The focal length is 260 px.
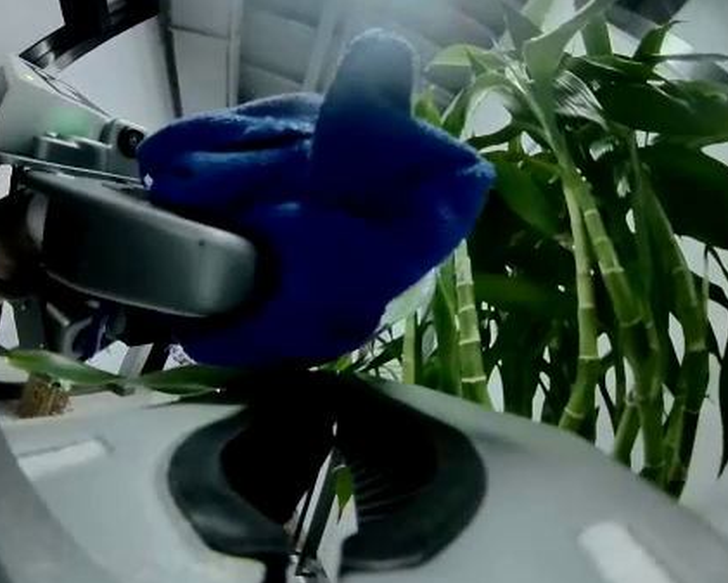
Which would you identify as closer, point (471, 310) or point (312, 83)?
point (471, 310)

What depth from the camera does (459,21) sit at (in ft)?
3.694

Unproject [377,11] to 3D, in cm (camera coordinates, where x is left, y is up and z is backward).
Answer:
(-14.7, 184.7, -114.6)

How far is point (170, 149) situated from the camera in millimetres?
77

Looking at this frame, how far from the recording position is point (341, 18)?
47.64 inches

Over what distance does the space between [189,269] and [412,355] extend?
237mm

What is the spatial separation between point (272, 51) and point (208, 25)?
0.567m

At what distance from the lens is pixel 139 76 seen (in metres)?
1.263

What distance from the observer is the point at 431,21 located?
1.165 m

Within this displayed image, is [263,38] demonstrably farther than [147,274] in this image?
Yes

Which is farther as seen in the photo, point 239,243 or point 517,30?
point 517,30

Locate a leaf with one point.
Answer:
(95, 369)

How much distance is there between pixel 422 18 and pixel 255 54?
1.402m

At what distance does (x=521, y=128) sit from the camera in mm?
216

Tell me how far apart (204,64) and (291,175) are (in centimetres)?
244.8

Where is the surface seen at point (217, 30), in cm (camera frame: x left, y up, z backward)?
(103.3, 183.5, -111.0)

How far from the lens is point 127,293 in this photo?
6.8 centimetres

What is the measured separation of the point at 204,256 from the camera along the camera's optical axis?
7.4 cm
